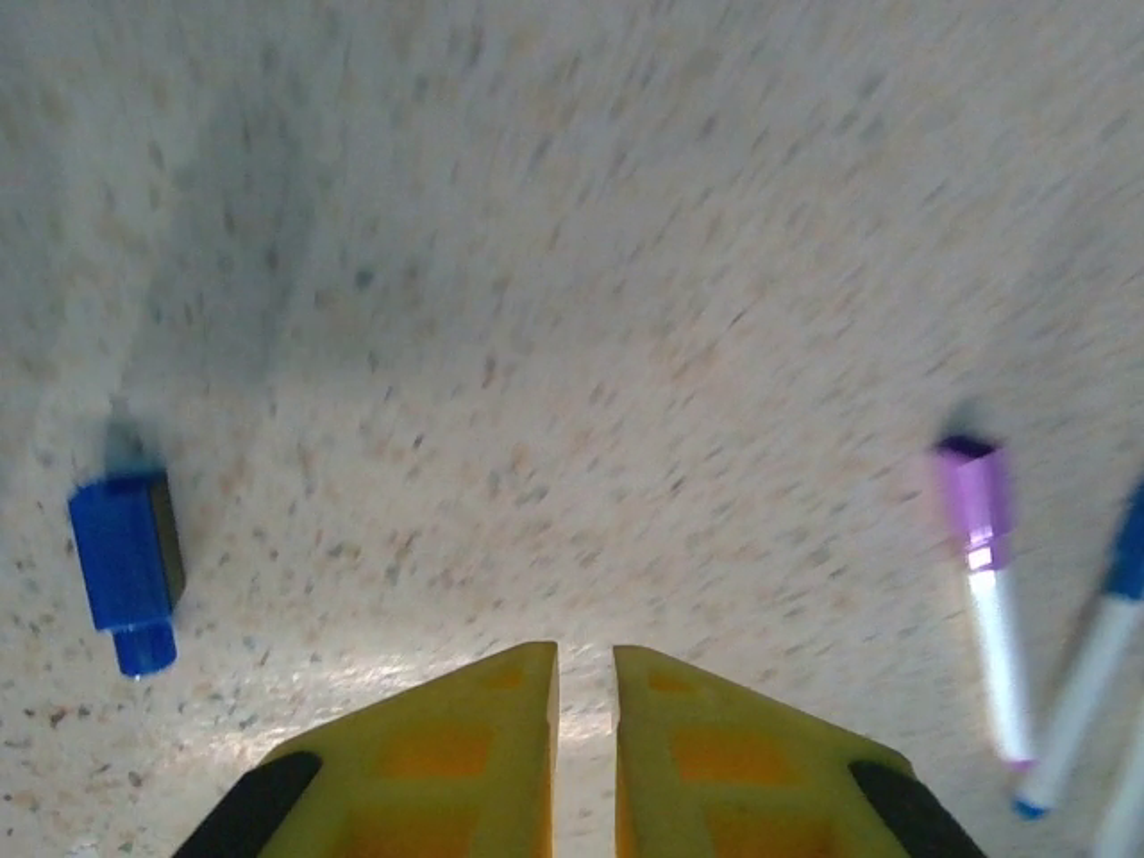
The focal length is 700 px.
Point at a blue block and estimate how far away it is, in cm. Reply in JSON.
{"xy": [120, 513], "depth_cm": 10.9}
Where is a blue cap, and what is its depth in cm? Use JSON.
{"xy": [1127, 576], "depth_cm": 19.6}
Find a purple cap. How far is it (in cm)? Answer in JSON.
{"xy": [971, 463], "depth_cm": 16.3}
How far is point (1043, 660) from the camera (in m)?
0.20
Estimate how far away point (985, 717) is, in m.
0.20
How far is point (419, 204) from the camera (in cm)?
12.3
